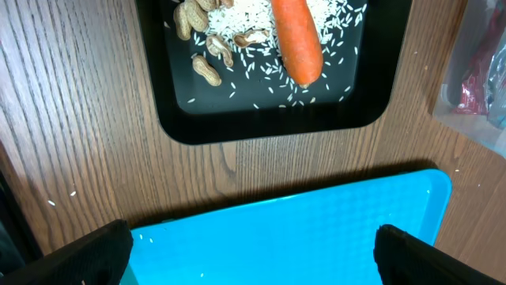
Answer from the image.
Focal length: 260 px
In gripper terms, how much left/right and up/down until the tool tip points at the carrot near x=296, y=36? Right: 3.2 centimeters; up: 6.0 centimeters.
what's the side-to-side gap from the fingers to the black tray near x=268, y=119 Right: 1.3 centimeters.
Is the teal tray near x=292, y=229 left or right of the gripper, and by how much? Right: 4.8 centimeters.
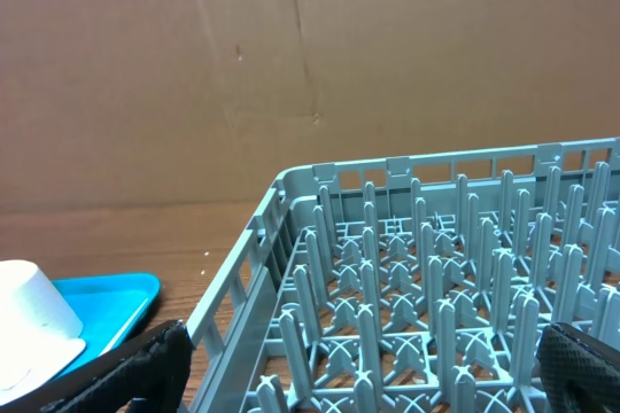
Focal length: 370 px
what's the side-to-side gap from the fingers to the cup near x=29, y=303 Left: 30.0 centimeters.
